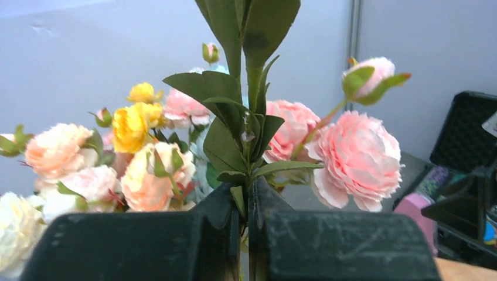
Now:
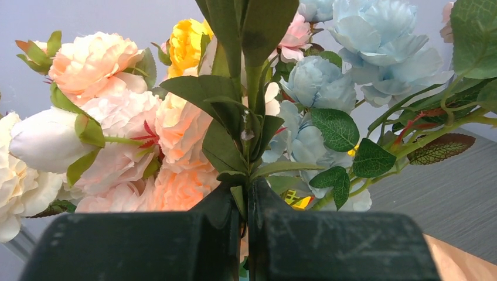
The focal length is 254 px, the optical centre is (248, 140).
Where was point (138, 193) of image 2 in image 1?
hidden
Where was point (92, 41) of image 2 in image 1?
[60, 134]
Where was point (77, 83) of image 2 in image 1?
[51, 163]
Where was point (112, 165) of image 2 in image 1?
hidden
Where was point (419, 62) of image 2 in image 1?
hidden
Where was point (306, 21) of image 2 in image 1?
hidden
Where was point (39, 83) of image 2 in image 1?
out of view
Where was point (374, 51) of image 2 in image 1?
hidden
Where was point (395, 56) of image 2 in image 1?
hidden
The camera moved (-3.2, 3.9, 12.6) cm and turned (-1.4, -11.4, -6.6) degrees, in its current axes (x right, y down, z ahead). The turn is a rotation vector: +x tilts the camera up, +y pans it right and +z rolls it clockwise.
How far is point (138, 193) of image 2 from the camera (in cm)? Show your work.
In image 1: hidden, so can't triangulate
Depth ≈ 15.5 cm
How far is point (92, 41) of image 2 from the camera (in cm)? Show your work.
In image 1: (60, 134)
Lens distortion: small
Without the rotation = (60, 134) rotated by (1.4, 11.4, 6.6) degrees = (131, 112)
Shift in y = 112 - 41 = 71 px
Pixels from centre = 112 - 140 = -28 px
Depth = (focal length * move down - pixels from centre * move ahead) / shift = (254 * 3.9 - (-28) * 12.6) / 71 = (990.6 - (-352.8)) / 71 = 1343.4 / 71 = 18.9 cm
